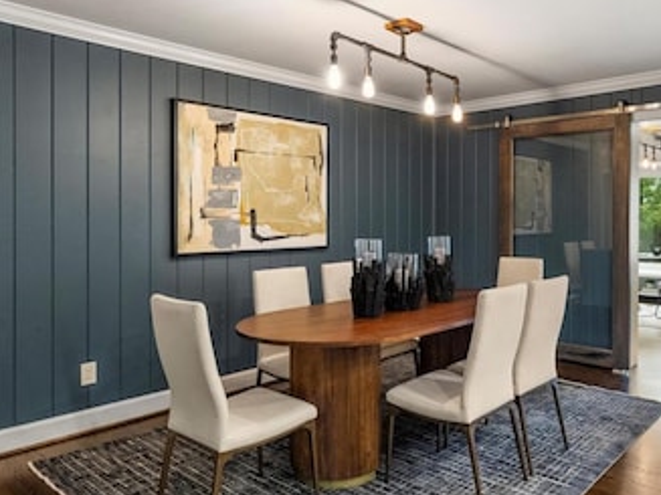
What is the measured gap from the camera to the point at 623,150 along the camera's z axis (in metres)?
4.10

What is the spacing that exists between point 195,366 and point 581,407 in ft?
8.45

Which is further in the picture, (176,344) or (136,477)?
(136,477)

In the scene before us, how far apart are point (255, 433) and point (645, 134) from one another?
709 cm

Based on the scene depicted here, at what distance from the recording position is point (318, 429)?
8.91ft

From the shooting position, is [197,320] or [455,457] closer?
[197,320]

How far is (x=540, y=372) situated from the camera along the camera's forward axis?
2.83 m

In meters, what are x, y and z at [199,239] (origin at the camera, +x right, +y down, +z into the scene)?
(-0.86, -0.07, 4.01)

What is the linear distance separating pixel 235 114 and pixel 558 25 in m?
2.36

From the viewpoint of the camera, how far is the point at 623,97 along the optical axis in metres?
4.12

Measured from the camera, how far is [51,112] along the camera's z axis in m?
3.48

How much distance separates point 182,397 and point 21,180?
1.76 meters

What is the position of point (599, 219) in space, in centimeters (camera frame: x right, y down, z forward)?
(237, -25, 440)

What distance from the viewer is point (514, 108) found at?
4970 millimetres

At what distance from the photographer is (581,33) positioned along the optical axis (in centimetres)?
312

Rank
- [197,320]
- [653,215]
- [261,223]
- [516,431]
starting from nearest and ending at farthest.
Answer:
[197,320]
[516,431]
[261,223]
[653,215]

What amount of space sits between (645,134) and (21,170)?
23.8 ft

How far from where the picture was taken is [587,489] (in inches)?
96.8

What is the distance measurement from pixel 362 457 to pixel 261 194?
2.23 metres

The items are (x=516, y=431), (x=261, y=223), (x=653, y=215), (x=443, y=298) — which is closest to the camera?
(x=516, y=431)

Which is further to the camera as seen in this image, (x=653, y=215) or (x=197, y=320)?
(x=653, y=215)

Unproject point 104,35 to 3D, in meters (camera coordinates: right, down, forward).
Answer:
(-1.34, -1.31, 3.59)

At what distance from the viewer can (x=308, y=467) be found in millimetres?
2756
